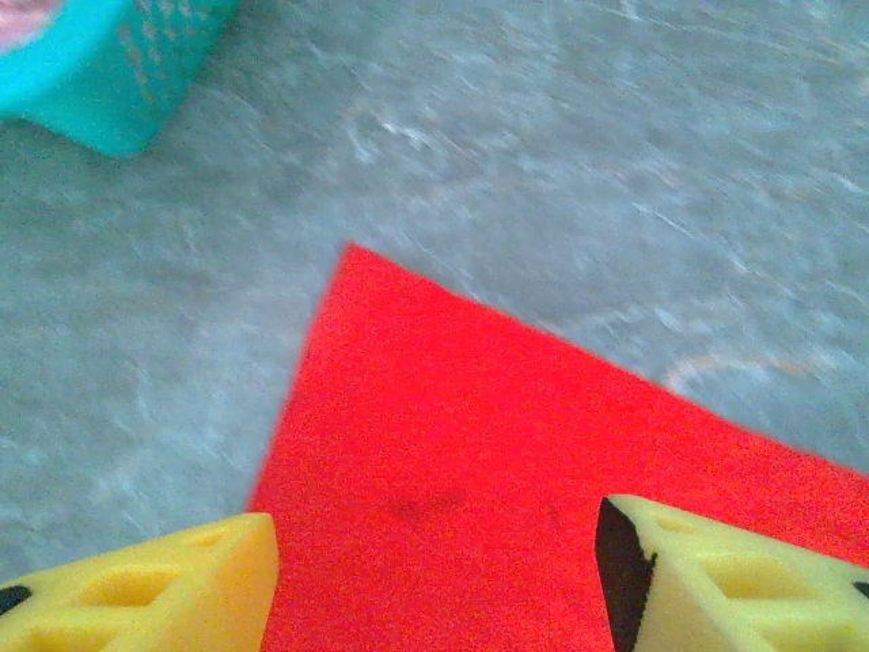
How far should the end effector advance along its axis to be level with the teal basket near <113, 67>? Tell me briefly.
Around 11.4 centimetres forward.
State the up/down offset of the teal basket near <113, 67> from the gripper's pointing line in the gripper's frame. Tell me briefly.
Move 7.3 centimetres up.
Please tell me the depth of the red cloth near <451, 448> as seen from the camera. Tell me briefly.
Close to 22.5 centimetres.
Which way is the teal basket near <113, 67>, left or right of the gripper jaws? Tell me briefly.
Should be left.
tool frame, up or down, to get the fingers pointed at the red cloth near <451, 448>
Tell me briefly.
The gripper should go down.
